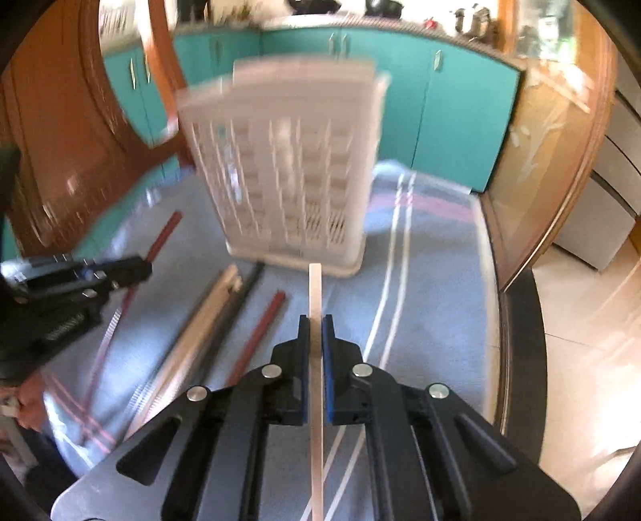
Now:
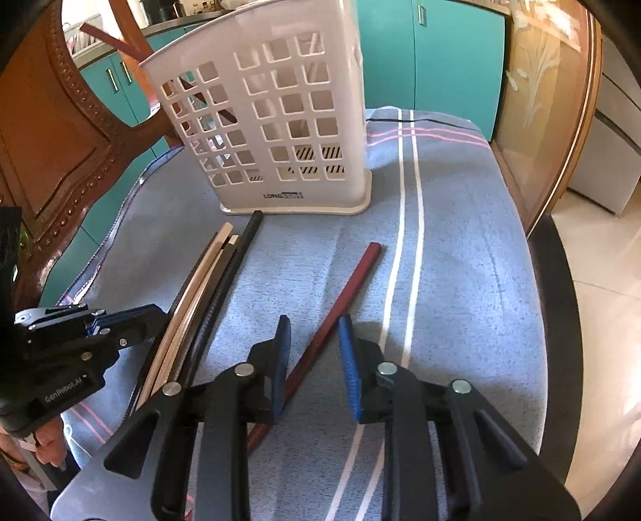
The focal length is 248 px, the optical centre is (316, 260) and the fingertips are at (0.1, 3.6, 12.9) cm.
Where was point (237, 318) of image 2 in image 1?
[237, 356]
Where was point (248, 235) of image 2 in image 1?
[251, 283]
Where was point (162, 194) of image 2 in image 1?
[170, 218]
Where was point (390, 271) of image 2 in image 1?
[368, 334]
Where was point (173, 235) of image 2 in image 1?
[178, 264]
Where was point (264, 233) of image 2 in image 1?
[264, 283]
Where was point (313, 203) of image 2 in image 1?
[311, 261]
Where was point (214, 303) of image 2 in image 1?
[213, 338]
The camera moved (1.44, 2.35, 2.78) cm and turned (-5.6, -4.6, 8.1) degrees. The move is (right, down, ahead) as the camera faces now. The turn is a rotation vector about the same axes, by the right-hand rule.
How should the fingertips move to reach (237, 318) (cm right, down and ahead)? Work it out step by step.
Same point in image 1: (237, 356)
Lens distortion: small
With the camera's turn undone = (237, 356) rotated by (5.6, 4.6, -8.1) degrees = (272, 336)
Parallax in x = 272 − 237 = 35 px
Pixels from centre = 272 − 316 = -44 px
Depth = (focal length × move right − pixels from centre × move ahead) ÷ parallax = (248 × 1.44 − (-44) × 2.78) ÷ 35 = (357.12 − (-122.32)) ÷ 35 = 479.44 ÷ 35 = 13.7 cm
Right of the camera ≈ -4.6 cm
Down from the camera ≈ 3.4 cm
From the fingertips = (right, down, depth) − fingertips = (-4.6, 3.4, 13.7) − (0.1, 3.6, 12.9) = (-4.7, -0.2, 0.8) cm
Between the fingers? maybe
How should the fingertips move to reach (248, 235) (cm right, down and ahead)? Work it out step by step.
Same point in image 1: (251, 283)
Lens distortion: small
With the camera's turn undone = (251, 283) rotated by (5.6, 4.6, -8.1) degrees = (274, 266)
Parallax in y = 266 − 235 = 31 px
Pixels from centre = 266 − 260 = 6 px
Depth = (focal length × move down − pixels from centre × move ahead) ÷ parallax = (248 × 2.35 − 6 × 2.78) ÷ 31 = (582.8 − 16.68) ÷ 31 = 566.12 ÷ 31 = 18.3 cm
Right of the camera ≈ -5.2 cm
Down from the camera ≈ -1.9 cm
From the fingertips = (right, down, depth) − fingertips = (-5.2, -1.9, 18.3) − (0.1, 3.6, 12.9) = (-5.3, -5.5, 5.4) cm
Between the fingers? no
